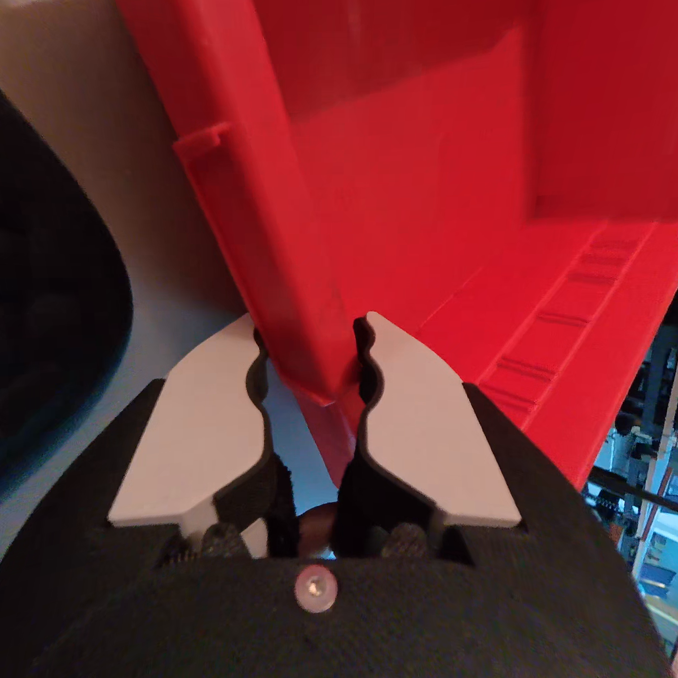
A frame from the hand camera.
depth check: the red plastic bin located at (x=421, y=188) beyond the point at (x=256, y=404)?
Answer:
Yes.
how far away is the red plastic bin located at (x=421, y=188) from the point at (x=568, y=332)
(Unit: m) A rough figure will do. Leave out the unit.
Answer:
0.11
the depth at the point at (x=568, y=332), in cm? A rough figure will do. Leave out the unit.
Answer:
19
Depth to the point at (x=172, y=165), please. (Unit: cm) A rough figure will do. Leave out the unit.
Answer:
11
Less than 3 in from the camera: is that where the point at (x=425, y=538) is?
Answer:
Yes.
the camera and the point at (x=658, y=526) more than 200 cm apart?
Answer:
Yes.
